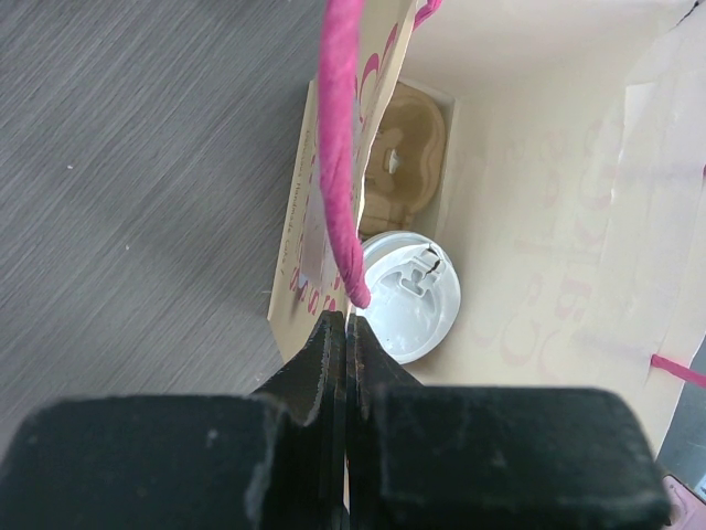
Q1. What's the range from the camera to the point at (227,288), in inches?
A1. 14.7

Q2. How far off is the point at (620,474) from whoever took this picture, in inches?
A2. 1.2

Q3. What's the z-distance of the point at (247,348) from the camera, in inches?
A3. 15.1

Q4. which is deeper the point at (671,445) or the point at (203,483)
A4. point at (671,445)

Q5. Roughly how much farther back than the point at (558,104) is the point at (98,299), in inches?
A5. 3.6

